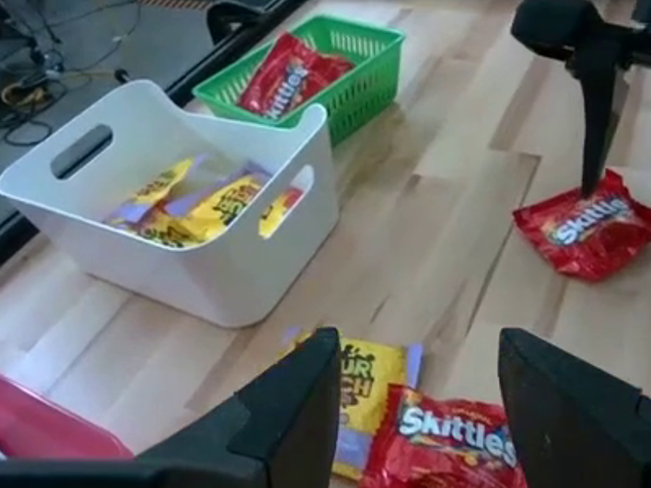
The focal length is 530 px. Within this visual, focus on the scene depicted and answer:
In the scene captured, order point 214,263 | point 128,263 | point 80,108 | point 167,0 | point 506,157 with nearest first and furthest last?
point 214,263
point 128,263
point 506,157
point 80,108
point 167,0

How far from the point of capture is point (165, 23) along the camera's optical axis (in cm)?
331.8

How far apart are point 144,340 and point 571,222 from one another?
0.915 ft

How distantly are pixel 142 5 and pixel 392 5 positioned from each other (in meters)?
3.495

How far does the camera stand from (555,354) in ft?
0.285

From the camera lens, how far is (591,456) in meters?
0.066

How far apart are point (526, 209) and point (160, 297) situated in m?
0.246

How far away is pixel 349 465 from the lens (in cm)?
24.5

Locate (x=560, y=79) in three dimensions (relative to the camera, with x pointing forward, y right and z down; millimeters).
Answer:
(446, 205, -144)

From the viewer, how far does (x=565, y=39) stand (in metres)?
0.277

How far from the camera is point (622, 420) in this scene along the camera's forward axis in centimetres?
6.4

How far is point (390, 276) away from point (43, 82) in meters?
3.200

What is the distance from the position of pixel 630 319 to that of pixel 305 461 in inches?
10.25

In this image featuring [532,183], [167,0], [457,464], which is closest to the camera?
[457,464]

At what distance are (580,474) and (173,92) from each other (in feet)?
1.772

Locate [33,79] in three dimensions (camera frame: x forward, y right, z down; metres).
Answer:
(2.987, -1.552, -0.880)

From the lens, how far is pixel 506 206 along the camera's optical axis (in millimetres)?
354

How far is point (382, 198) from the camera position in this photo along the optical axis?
0.389 meters

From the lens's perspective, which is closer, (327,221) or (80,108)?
(327,221)

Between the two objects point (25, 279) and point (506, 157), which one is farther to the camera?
point (25, 279)

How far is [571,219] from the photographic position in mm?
316

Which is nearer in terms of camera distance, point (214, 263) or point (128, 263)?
point (214, 263)

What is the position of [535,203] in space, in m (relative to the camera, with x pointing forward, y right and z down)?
(0.350, 0.144, -0.028)
